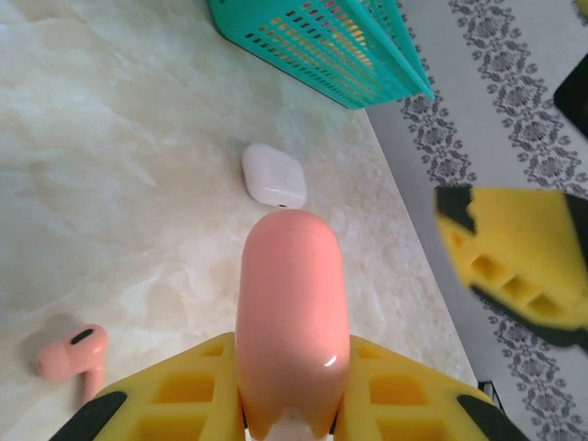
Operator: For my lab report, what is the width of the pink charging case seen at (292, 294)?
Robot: 2.0 cm
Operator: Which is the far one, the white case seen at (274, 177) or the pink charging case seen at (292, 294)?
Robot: It's the white case.
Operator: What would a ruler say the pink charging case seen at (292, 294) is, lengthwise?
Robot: Roughly 3.7 cm.
